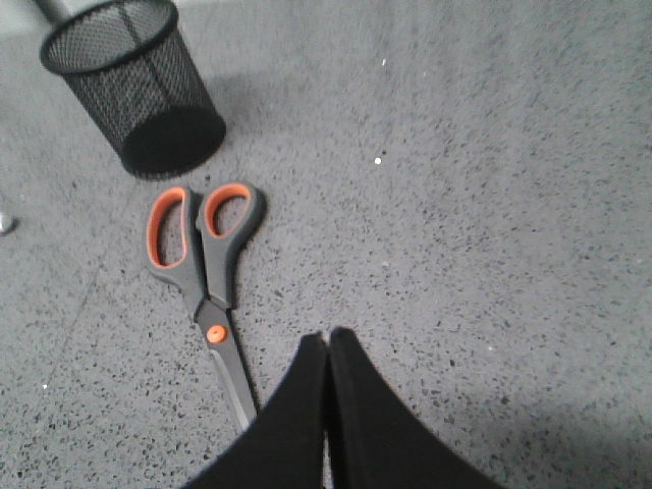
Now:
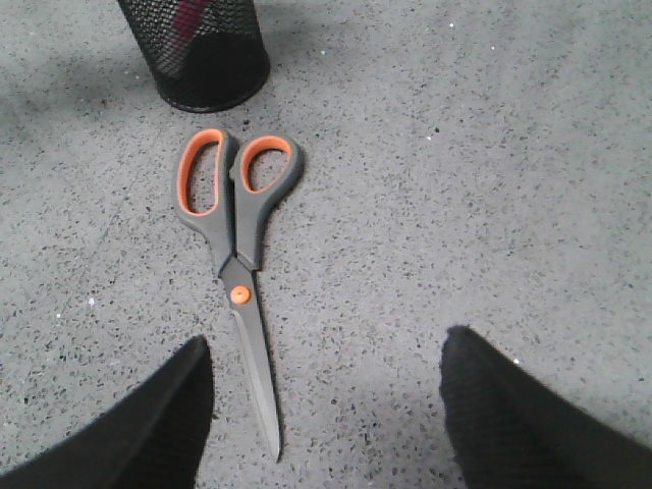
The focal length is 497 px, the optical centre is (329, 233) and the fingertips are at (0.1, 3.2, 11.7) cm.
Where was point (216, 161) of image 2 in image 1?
[181, 216]
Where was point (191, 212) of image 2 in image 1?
[162, 266]
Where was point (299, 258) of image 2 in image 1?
[270, 290]
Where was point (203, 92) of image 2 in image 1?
[164, 159]
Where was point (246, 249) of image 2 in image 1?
[218, 290]
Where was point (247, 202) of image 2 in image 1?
[214, 247]
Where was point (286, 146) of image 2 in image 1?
[245, 190]
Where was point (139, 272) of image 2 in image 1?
[118, 331]
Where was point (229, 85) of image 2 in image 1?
[187, 148]
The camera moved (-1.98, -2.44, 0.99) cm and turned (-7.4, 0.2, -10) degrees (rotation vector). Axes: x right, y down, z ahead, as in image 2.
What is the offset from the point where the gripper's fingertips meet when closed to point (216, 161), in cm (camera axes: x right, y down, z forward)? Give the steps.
In image 1: (181, 216)
Lens distortion: small
With the camera's turn undone = (181, 216) rotated by (7.4, -0.2, 10) degrees = (188, 125)
Shift in y = 125 − 161 = -36 px
Pixels from centre = 125 − 233 = -108 px
Depth = (focal length × move down − pixels from centre × move ahead) ÷ shift = (497 × (-2.44) − (-108) × 0.99) ÷ (-36) = (-1212.68 − (-106.92)) ÷ (-36) = -1105.76 ÷ (-36) = 30.7 cm
Right of the camera = (x − centre x) × depth ÷ focal length = (216 − 329) × 30.7 ÷ 497 = -7.0 cm
Down from the camera = (y − centre y) × depth ÷ focal length = (161 − 233) × 30.7 ÷ 497 = -4.4 cm
From the fingertips = (right, down, depth) − fingertips = (-7.0, -4.4, 30.7) − (0.1, 3.2, 11.7) = (-7.1, -7.6, 19.0) cm
Is that point where the fingertips would close? no
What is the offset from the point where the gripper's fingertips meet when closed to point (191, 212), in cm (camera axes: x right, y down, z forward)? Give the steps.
In image 1: (162, 266)
Lens distortion: small
With the camera's turn undone = (162, 266) rotated by (7.4, -0.2, 10) degrees = (162, 172)
Shift in y = 172 − 212 = -40 px
Pixels from centre = 172 − 233 = -61 px
Depth = (focal length × move down − pixels from centre × move ahead) ÷ shift = (497 × (-2.44) − (-61) × 0.99) ÷ (-40) = (-1212.68 − (-60.39)) ÷ (-40) = -1152.29 ÷ (-40) = 28.8 cm
Right of the camera = (x − centre x) × depth ÷ focal length = (191 − 329) × 28.8 ÷ 497 = -8.0 cm
Down from the camera = (y − centre y) × depth ÷ focal length = (212 − 233) × 28.8 ÷ 497 = -1.2 cm
From the fingertips = (right, down, depth) − fingertips = (-8.0, -1.2, 28.8) − (0.1, 3.2, 11.7) = (-8.1, -4.4, 17.1) cm
Is that point where the fingertips would close? no
